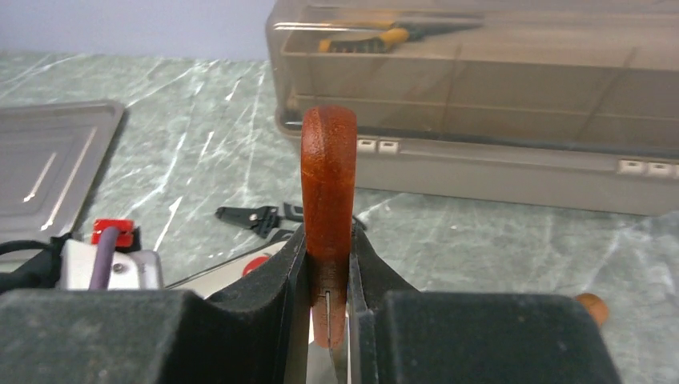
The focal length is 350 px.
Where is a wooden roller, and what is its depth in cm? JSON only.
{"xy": [328, 123], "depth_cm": 8.5}
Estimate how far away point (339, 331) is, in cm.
14.0
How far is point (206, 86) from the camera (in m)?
0.554
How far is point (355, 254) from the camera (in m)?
0.106
